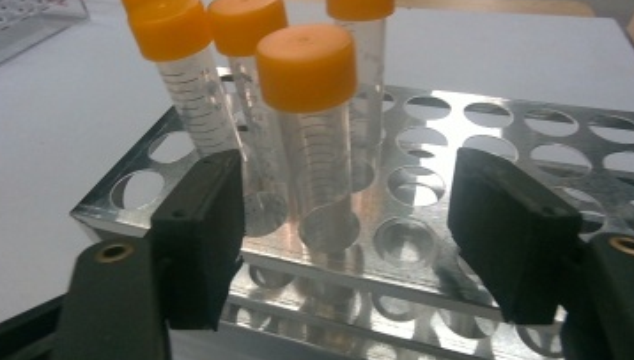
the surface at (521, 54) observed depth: 33.1cm
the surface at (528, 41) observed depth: 34.5cm
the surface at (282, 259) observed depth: 11.1cm
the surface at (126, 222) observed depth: 12.6cm
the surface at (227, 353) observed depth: 16.7cm
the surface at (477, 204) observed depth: 8.6cm
